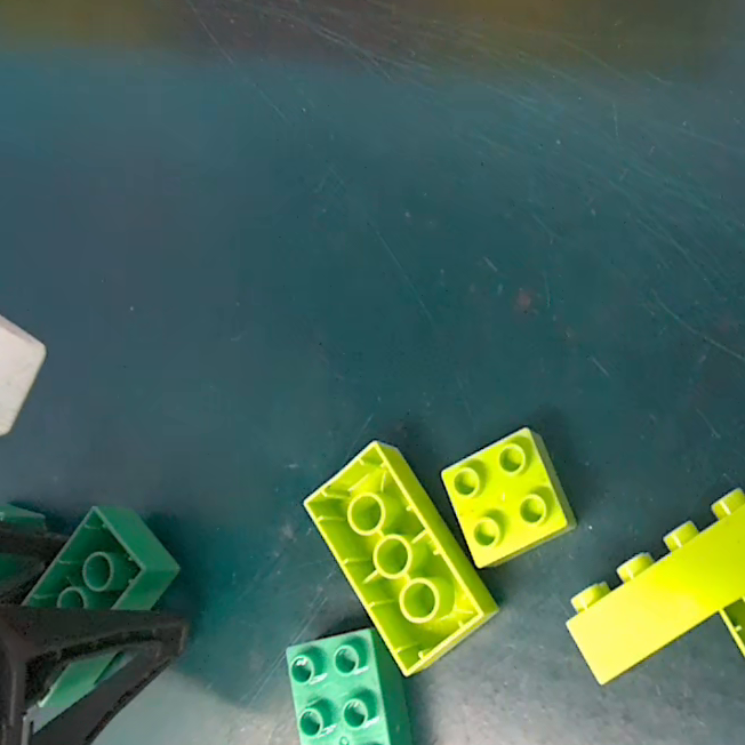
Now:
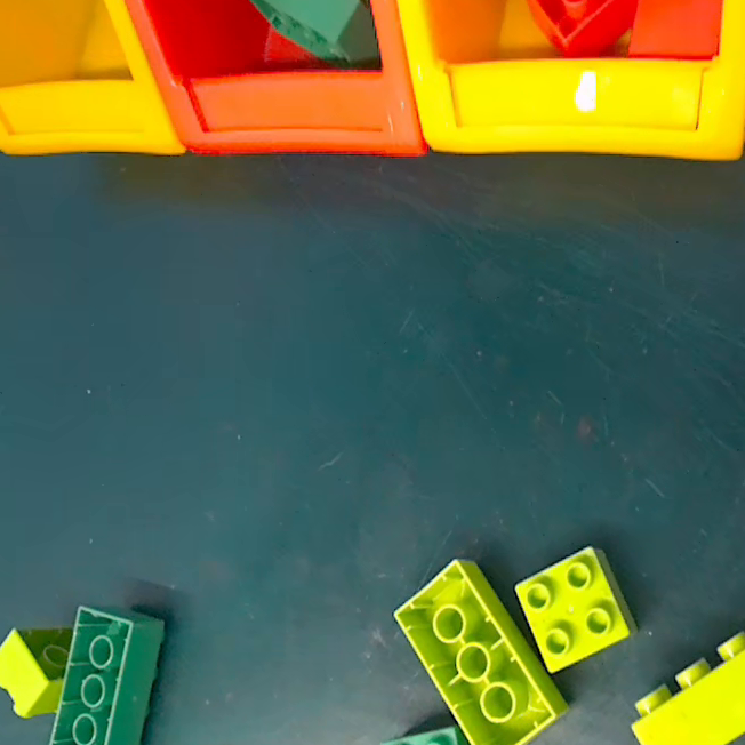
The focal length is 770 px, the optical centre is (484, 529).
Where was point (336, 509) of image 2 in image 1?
[243, 389]
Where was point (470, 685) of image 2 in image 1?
[388, 581]
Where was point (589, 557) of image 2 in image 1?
[524, 439]
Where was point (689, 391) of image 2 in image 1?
[641, 257]
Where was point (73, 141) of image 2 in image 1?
out of view
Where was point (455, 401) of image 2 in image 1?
[379, 267]
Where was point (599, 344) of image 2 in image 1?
[542, 202]
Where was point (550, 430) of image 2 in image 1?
[485, 300]
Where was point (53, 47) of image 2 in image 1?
out of view
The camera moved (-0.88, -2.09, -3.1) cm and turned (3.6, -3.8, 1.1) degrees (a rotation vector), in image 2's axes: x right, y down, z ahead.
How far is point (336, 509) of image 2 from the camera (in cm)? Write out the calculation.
Match in image 1: (243, 389)
Lens distortion: small, but non-square pixels can throw off triangulation
Depth by eye ≈ 33.0 cm
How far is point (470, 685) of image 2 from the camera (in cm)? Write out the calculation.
Match in image 1: (388, 581)
Lens distortion: small, but non-square pixels can throw off triangulation
Depth by eye ≈ 28.9 cm
